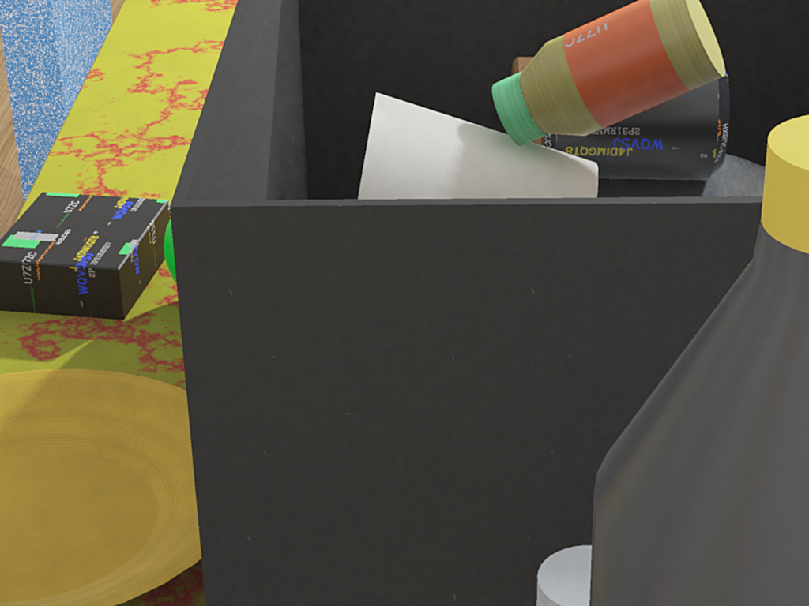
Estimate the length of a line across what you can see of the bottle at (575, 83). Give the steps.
Actual span ≈ 9.8 cm
Endpoints: (499, 116), (710, 26)
Span in the image = √((710 - 499)² + (116 - 26)²) = 229 px
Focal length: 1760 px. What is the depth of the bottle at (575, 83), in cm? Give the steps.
Distance = focal length × actual span / span in the image = 1760 × 9.8 / 229 = 75.3 cm
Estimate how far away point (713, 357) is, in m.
0.33
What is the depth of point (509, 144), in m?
0.78
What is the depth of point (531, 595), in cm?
57.9
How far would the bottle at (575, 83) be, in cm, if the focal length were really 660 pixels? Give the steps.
Distance = focal length × actual span / span in the image = 660 × 9.8 / 229 = 28.2 cm
